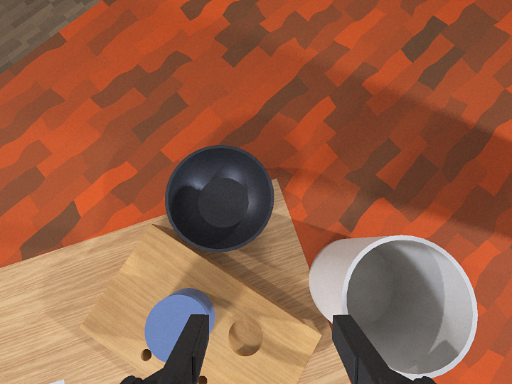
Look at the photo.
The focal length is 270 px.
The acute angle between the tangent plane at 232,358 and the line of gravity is 90°.
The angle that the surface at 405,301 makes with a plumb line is 0°.
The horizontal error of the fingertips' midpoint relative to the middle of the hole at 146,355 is 112 mm.
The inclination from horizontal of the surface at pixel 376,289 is 0°.
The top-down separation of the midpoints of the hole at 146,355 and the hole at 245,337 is 87 mm.
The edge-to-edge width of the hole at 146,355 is 10 mm.
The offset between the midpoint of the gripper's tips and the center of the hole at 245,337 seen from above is 36 mm.
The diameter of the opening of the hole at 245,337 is 31 mm.
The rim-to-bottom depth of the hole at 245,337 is 7 mm.
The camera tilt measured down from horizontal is 79°.
